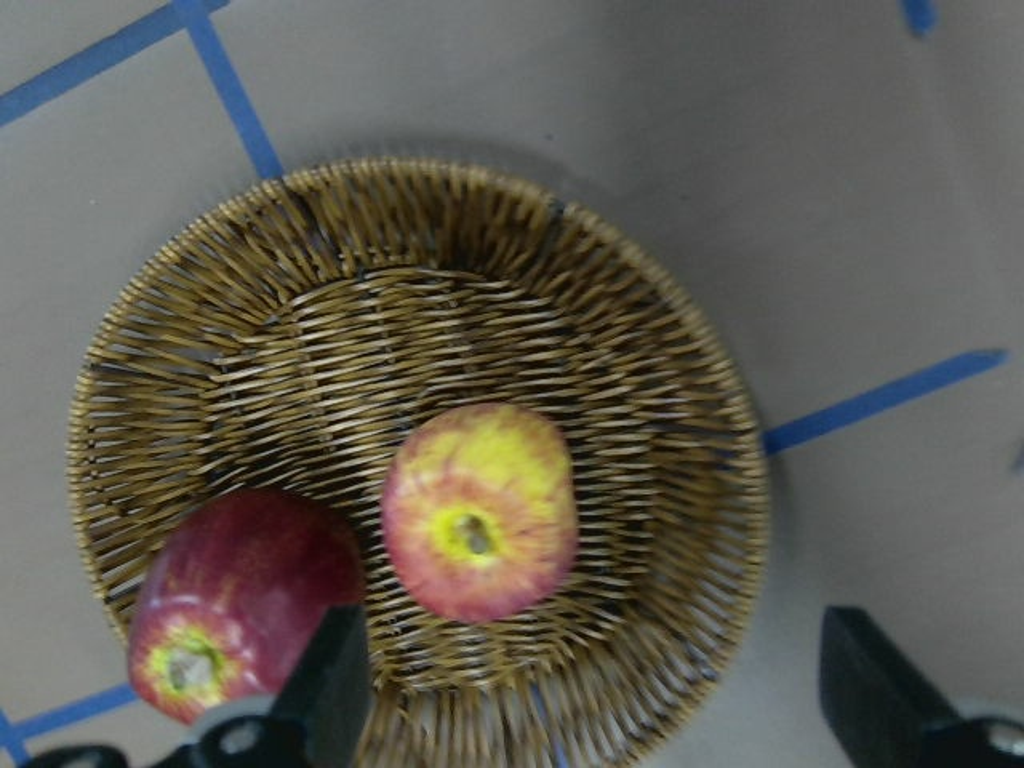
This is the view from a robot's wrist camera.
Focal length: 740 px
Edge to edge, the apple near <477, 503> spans 6.1cm.
